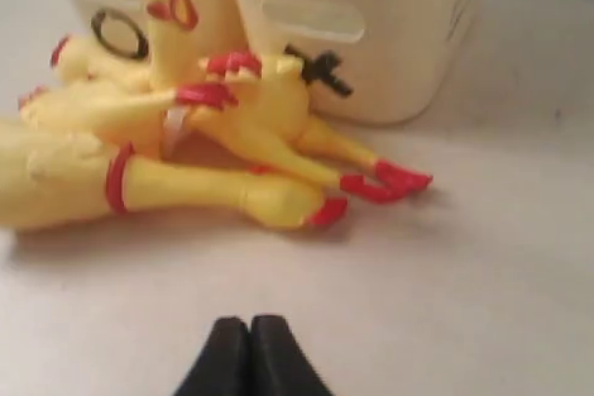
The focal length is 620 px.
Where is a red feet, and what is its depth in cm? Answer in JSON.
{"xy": [233, 62], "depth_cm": 42.2}
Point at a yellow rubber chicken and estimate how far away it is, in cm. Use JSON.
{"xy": [25, 177], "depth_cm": 42.2}
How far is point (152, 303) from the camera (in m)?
0.427
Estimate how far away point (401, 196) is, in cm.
45.5
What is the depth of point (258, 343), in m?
0.103
